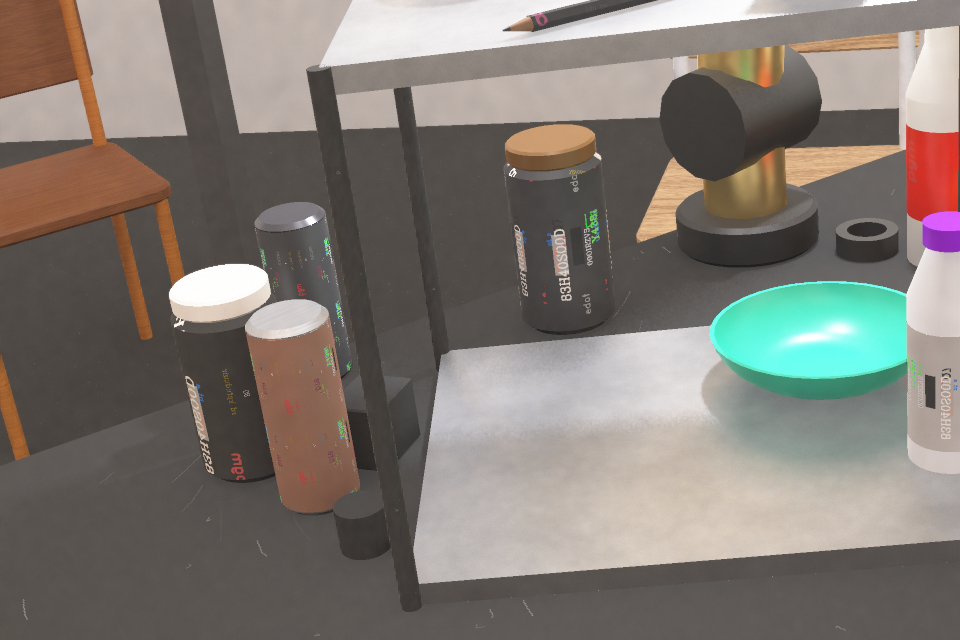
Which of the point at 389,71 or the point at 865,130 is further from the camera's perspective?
the point at 865,130

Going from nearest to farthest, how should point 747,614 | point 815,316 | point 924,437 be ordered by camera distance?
point 747,614 → point 924,437 → point 815,316

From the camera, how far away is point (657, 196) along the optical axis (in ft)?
8.38

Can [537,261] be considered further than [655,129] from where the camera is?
No

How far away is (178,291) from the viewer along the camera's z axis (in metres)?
1.00

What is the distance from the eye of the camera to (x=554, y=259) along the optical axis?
115.6 centimetres

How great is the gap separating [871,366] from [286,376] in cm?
39.9

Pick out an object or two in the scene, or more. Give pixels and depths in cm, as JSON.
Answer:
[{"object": "jar", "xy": [559, 228], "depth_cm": 114.5}, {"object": "bowl", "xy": [815, 339], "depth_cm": 108.4}]

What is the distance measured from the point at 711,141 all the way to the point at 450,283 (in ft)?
7.52

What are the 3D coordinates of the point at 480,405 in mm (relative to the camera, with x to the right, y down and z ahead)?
(0, 60, 1068)

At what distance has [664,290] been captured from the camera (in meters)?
1.24

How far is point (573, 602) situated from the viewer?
867 millimetres

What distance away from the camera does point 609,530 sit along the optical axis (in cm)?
90.3

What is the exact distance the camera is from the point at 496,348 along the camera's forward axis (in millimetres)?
1148

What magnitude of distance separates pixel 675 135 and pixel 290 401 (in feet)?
1.52

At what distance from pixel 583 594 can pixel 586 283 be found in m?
0.35

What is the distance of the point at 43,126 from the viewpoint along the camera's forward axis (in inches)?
197.18

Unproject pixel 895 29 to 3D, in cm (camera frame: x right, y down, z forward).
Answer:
(20.0, -14.0, 73.2)
